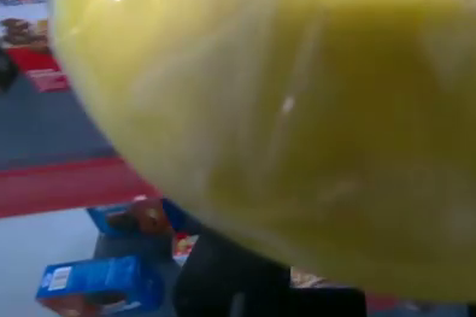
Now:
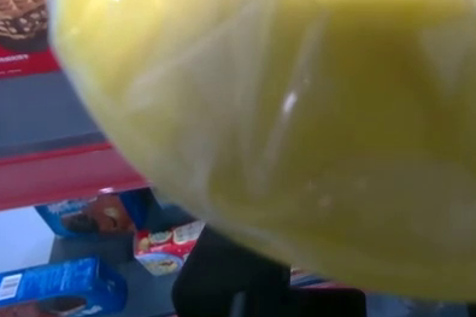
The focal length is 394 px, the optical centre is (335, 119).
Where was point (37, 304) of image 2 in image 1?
[84, 296]
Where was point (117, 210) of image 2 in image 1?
[157, 211]
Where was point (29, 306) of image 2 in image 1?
[76, 298]
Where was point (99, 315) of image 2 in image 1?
[138, 310]
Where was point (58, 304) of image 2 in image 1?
[101, 297]
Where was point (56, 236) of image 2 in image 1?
[100, 234]
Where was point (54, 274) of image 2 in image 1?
[100, 269]
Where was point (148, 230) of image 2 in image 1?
[186, 232]
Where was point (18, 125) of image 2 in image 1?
[86, 132]
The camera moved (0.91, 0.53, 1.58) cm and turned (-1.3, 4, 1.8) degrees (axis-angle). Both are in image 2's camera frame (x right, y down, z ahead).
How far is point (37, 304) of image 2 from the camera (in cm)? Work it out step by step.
In image 1: (84, 296)
Lens distortion: too large to triangulate
Estimated depth ≈ 49.6 cm
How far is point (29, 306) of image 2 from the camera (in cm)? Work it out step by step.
In image 1: (76, 298)
Lens distortion: too large to triangulate
Estimated depth ≈ 49.7 cm
